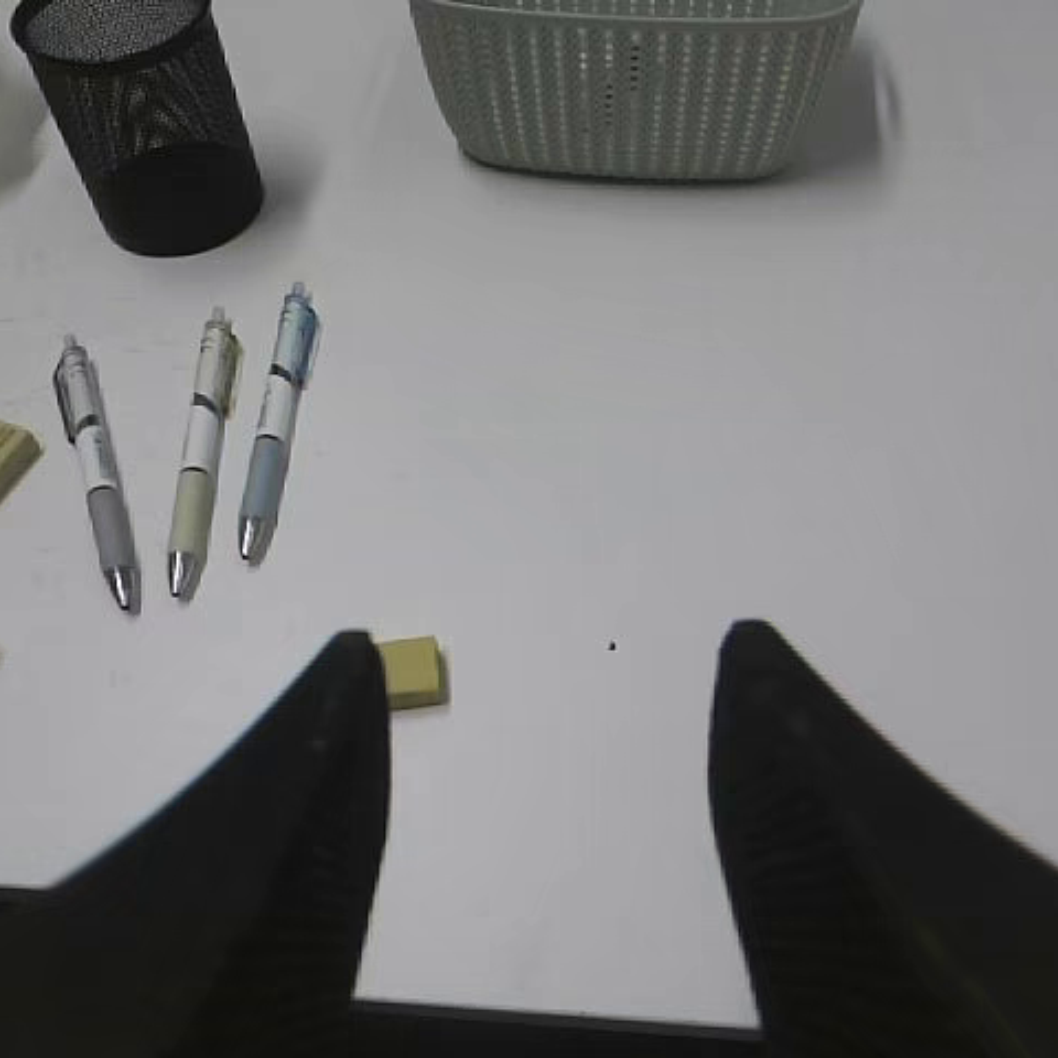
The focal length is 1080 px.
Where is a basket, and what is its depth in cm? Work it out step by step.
Location: (635, 89)
Edges: (435, 90), (821, 90)
Size in the image = 821 - 435 = 386 px
Physical size ~ 17.6 cm
Depth = focal length * physical size / size in the image = 1080 * 17.6 / 386 = 49.2 cm
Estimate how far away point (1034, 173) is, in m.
0.52
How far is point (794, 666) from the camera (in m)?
0.11
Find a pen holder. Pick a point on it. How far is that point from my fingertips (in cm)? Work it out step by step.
Where the fingertips would meet: at (554, 715), depth ~ 12.1 cm
Pen holder: at (131, 71), depth ~ 43.7 cm
Ahead = object depth - fingertip depth = 43.7 - 12.1 = 31.6 cm
Right of the fingertips ~ -17.3 cm
Down from the fingertips ~ -19.3 cm
Distance = sqrt(ahead**2 + right**2 + down**2) = sqrt(31.6**2 + (-17.3)**2 + (-19.3)**2) = 40.9 cm
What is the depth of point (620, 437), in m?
0.43
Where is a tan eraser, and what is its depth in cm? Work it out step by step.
Location: (415, 673)
Edges: (409, 640), (419, 706)
Size in the image = sqrt((419 - 409)**2 + (706 - 640)**2) = 67 px
Physical size ~ 2.2 cm
Depth = focal length * physical size / size in the image = 1080 * 2.2 / 67 = 35.5 cm
